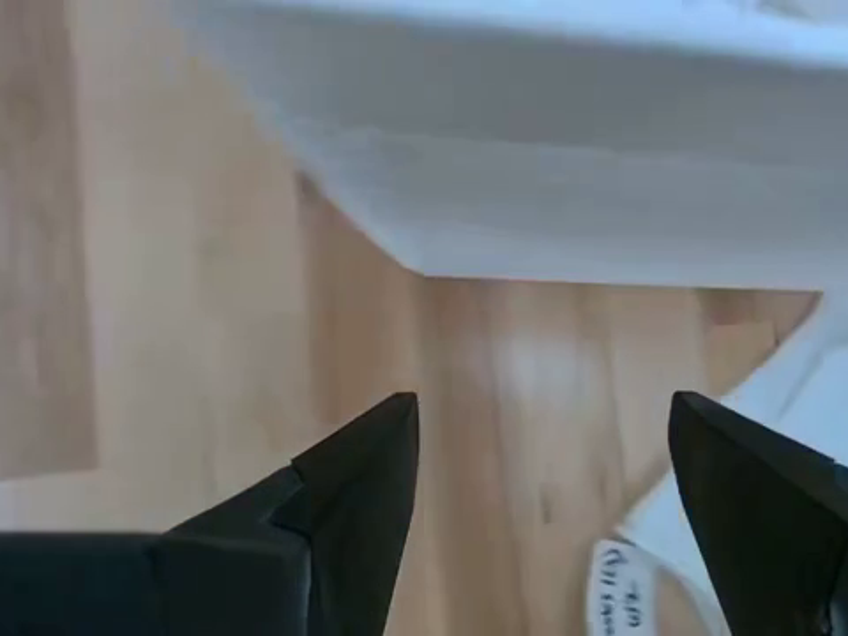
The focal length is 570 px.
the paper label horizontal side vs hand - Right.
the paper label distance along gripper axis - 3.7 inches.
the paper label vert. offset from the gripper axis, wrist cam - Down by 5.4 inches.
